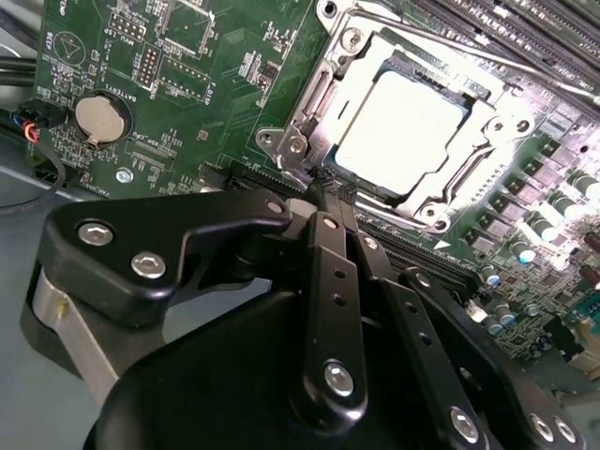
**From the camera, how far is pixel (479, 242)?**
Somewhere near 7.1 in.

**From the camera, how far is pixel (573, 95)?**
Somewhere near 5.8 in.

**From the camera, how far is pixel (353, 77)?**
Somewhere near 5.6 in.

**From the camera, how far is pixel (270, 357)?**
Somewhere near 2.7 in.

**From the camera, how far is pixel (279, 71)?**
Somewhere near 5.8 in.

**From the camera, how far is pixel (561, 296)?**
Somewhere near 8.0 in.

